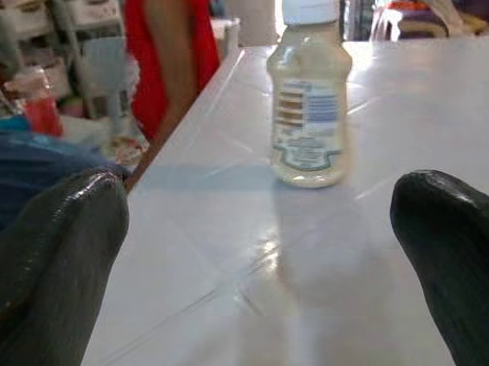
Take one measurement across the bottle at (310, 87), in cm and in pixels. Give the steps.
True size ≈ 4.7 cm
Edge pixels: (273, 87), (345, 87)
Apparent size = 345 − 273 = 72 px
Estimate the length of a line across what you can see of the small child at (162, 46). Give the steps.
True size ≈ 17.1 cm
Edge pixels: (129, 50), (215, 41)
Apparent size = √((215 − 129)² + (50 − 41)²) = 86 px
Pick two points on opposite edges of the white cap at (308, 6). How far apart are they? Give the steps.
True size ≈ 3.4 cm
Edge pixels: (283, 6), (339, 6)
Apparent size = 339 − 283 = 56 px
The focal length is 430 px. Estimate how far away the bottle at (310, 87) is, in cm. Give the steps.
Depth = focal length × true size ÷ apparent size = 430 × 4.7 ÷ 72 = 28.1 cm
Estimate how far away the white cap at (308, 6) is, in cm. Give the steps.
Depth = focal length × true size ÷ apparent size = 430 × 3.4 ÷ 56 = 26.1 cm
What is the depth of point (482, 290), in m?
0.070
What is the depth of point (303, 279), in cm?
22.6
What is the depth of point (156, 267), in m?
0.241
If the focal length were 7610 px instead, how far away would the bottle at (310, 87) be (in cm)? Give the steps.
Depth = focal length × true size ÷ apparent size = 7610 × 4.7 ÷ 72 = 496.8 cm
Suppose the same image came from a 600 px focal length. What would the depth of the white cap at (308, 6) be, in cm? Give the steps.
Depth = focal length × true size ÷ apparent size = 600 × 3.4 ÷ 56 = 36.4 cm
